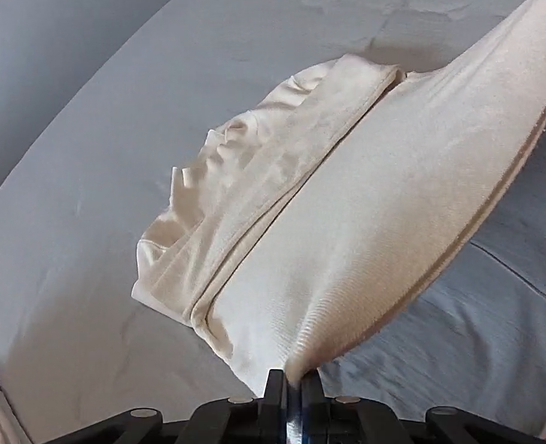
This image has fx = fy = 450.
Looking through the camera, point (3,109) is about 68.1in away.
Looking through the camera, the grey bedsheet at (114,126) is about 36.2in away.
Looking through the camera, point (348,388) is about 14.3in away.
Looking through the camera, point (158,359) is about 19.2in away.
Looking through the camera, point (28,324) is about 26.6in away.
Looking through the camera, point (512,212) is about 15.0in away.
